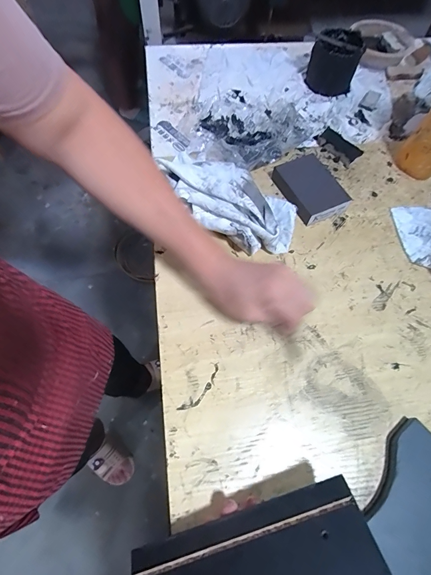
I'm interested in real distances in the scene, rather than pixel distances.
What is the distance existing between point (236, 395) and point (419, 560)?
0.685 feet

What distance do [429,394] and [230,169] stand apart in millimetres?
367

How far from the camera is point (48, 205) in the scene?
1496 mm

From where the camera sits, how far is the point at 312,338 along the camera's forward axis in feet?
1.237

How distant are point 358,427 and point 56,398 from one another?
0.428 metres

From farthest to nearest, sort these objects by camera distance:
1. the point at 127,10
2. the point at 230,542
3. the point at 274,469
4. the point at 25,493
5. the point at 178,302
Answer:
the point at 127,10, the point at 25,493, the point at 178,302, the point at 274,469, the point at 230,542

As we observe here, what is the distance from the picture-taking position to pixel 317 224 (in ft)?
1.481

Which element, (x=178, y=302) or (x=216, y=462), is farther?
(x=178, y=302)

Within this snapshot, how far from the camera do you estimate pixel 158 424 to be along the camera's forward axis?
1153 millimetres

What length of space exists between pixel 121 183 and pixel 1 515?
442mm

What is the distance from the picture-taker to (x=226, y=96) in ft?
1.797

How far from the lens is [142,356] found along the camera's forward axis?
1185 millimetres

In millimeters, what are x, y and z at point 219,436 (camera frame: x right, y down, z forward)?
(4, 154, 328)

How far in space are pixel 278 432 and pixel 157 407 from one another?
3.042ft

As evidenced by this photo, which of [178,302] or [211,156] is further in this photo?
[211,156]

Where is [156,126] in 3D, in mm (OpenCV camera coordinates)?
(-101, -277, 544)

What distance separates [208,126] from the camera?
527mm

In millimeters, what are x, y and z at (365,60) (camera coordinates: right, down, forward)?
(299, -451, 631)

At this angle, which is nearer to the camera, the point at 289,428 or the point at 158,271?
the point at 289,428

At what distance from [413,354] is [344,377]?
0.092 meters

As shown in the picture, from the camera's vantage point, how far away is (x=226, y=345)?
1.208 feet

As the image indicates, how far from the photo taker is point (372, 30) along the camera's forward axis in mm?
680

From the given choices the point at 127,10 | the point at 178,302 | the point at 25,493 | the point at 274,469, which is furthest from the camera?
the point at 127,10
